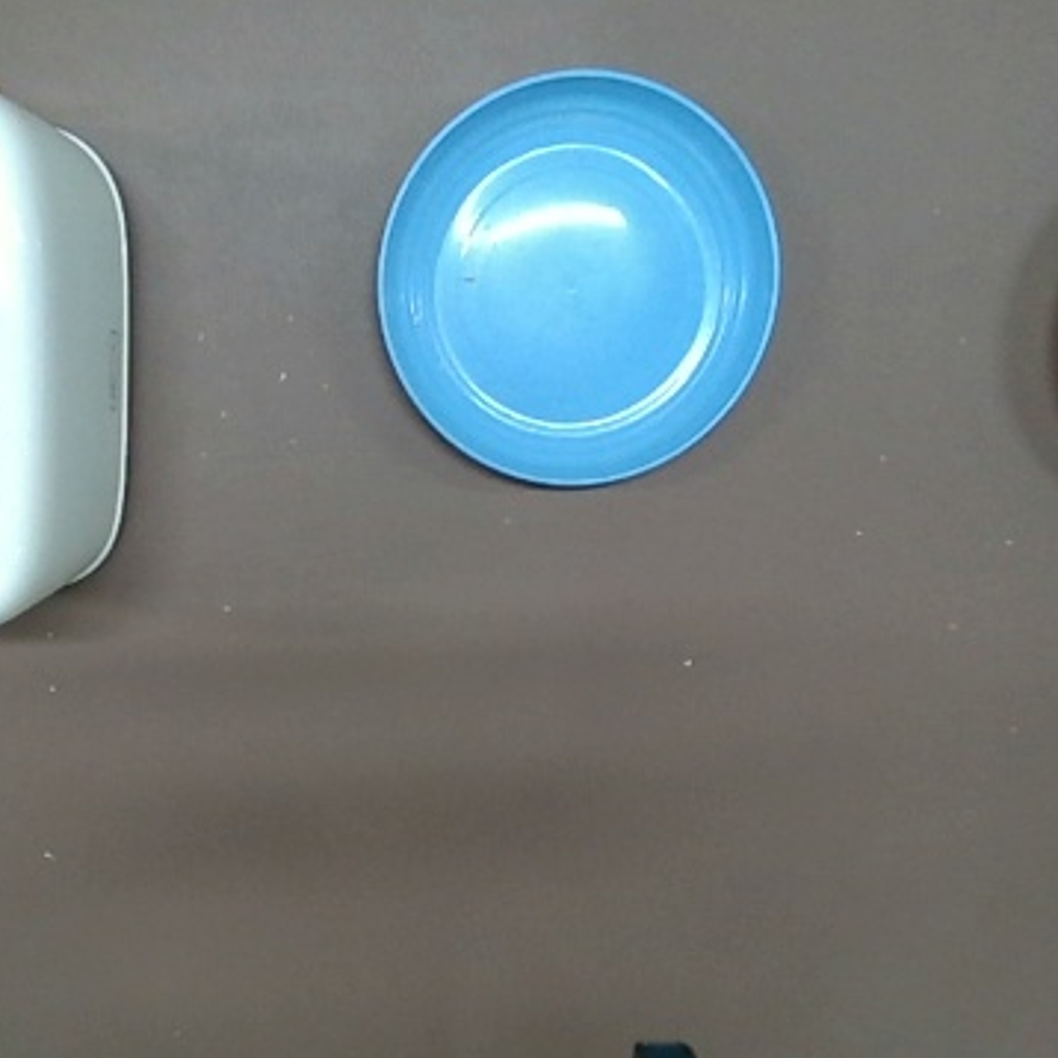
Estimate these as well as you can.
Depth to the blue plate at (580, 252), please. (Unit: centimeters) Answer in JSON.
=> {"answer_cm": 57.9}
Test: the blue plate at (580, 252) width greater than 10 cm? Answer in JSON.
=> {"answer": true}
